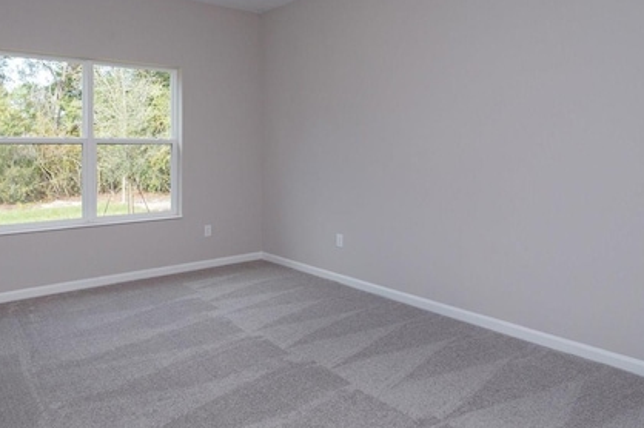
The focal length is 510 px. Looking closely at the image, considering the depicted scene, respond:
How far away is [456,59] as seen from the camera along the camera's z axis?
11.6 feet

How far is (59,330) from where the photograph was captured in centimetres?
319

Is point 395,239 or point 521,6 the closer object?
point 521,6

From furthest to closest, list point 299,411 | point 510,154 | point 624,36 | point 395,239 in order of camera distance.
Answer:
point 395,239, point 510,154, point 624,36, point 299,411

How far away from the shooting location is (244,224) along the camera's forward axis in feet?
17.2

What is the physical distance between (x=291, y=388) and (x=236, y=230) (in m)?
2.78

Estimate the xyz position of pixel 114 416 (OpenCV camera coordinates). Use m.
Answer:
(-0.92, 0.90, 2.22)

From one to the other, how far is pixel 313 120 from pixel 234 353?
2.42 meters

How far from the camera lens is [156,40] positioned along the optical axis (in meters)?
4.37

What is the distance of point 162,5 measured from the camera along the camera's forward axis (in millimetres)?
4370

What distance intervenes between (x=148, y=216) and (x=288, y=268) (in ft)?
4.74

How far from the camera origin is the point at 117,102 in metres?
4.29

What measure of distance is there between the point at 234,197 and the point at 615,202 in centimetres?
329

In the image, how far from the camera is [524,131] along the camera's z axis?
3.25 m

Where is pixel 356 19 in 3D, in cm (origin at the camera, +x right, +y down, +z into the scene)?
(28, -162, 417)

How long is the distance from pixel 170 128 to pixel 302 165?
1325 mm

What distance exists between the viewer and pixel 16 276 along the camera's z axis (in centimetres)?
374

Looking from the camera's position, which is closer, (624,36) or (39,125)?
(624,36)

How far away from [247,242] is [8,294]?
2293mm

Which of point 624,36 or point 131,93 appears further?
point 131,93

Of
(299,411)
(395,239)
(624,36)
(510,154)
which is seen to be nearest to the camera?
(299,411)

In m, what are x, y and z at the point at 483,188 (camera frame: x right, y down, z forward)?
(1.04, -0.18, 3.50)

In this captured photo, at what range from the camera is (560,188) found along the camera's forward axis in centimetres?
313
